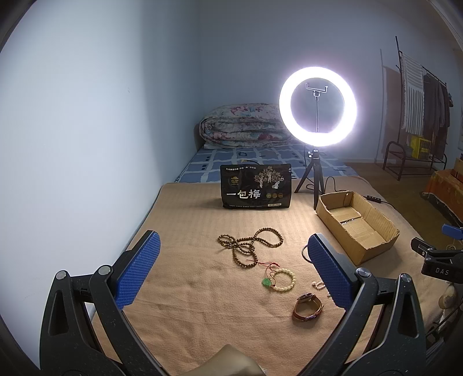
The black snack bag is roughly 153 millimeters across.
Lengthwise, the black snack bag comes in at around 238 millimeters.
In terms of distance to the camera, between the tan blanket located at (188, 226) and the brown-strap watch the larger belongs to the tan blanket.
